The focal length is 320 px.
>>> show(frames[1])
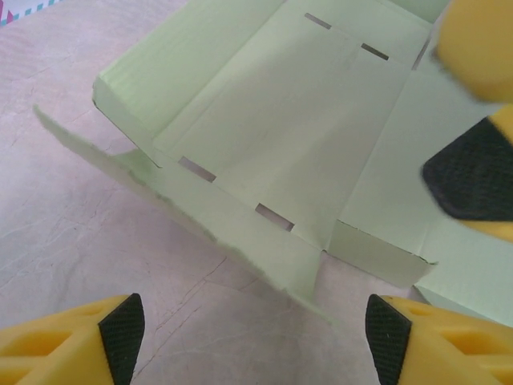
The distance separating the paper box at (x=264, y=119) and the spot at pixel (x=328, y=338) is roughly 0.120 metres.
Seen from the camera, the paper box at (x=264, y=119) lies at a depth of 0.185 metres.
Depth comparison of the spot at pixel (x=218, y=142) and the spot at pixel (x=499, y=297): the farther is the spot at pixel (x=218, y=142).
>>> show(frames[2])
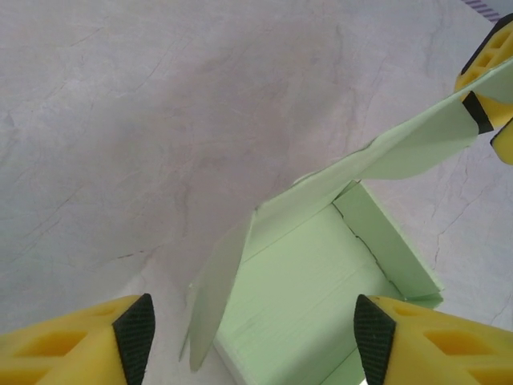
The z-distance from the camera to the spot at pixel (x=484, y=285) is 0.285 metres.
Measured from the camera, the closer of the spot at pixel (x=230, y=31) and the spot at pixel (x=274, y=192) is the spot at pixel (x=274, y=192).
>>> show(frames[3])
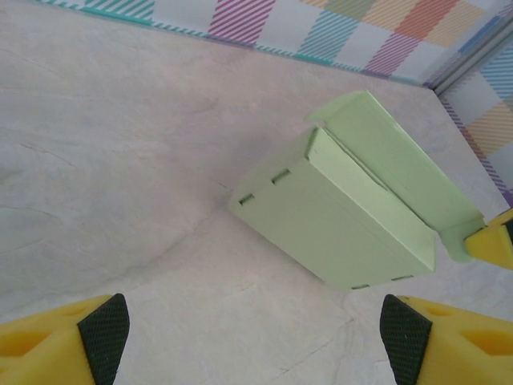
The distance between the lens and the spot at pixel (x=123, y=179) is 0.309 metres.
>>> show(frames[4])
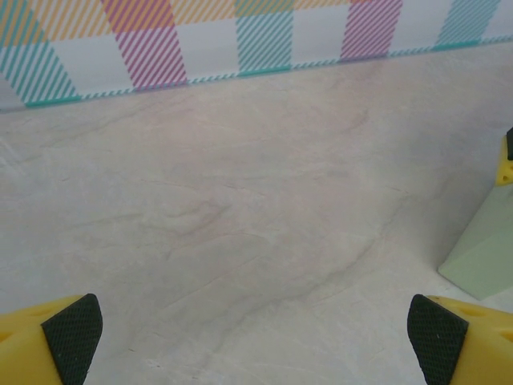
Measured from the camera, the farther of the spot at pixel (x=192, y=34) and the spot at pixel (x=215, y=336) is the spot at pixel (x=192, y=34).
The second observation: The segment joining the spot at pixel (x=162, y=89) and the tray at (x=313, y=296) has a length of 0.217 metres.
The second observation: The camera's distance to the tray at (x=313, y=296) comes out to 0.240 metres.
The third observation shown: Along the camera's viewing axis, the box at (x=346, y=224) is 0.246 metres out.
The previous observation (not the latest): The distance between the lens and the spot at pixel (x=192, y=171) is 0.347 metres.
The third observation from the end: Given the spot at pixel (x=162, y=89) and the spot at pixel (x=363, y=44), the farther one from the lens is the spot at pixel (x=363, y=44).
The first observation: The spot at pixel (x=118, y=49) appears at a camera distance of 0.249 metres.
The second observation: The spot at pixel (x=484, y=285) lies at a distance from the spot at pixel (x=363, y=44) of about 0.291 metres.
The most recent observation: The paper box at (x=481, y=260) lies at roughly 0.251 metres from the camera.
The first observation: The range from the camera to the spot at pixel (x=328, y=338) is 0.130 metres.
